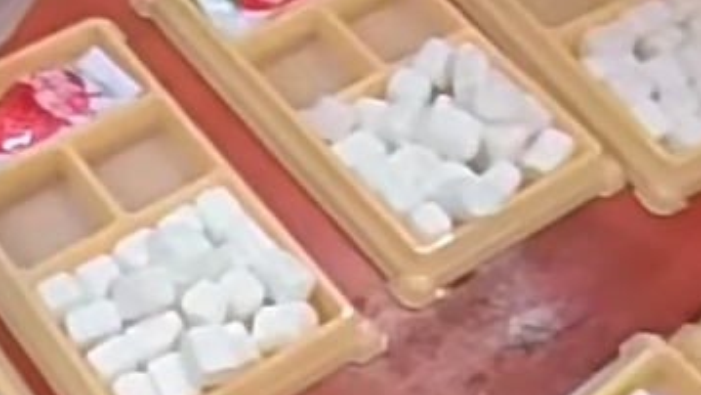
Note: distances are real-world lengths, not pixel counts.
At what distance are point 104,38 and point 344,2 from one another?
0.246 ft

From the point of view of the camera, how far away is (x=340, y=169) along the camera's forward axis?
38.6 cm

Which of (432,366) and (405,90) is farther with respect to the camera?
(405,90)

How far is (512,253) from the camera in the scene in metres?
0.386

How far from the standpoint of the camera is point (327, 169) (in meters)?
0.388

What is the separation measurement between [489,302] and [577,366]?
0.095ft

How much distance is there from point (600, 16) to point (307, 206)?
4.49 inches

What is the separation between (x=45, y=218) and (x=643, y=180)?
17.0cm

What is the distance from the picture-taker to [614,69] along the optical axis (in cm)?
42.0

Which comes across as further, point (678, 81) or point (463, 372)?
point (678, 81)

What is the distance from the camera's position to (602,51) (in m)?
0.424

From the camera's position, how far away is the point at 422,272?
37.0 cm

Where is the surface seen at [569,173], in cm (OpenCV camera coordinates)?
(6.2, -0.7, 39.6)

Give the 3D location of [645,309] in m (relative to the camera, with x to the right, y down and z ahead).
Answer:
(0.081, 0.031, 0.385)

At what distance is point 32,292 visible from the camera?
34.9 cm

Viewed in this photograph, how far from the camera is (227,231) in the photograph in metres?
0.370

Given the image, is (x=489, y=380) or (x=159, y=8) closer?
(x=489, y=380)

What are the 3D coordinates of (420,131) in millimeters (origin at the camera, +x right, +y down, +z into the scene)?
(20, -19, 396)

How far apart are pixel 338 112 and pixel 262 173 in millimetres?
28

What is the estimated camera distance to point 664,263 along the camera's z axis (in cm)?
39.4

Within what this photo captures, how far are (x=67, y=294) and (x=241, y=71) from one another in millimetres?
93
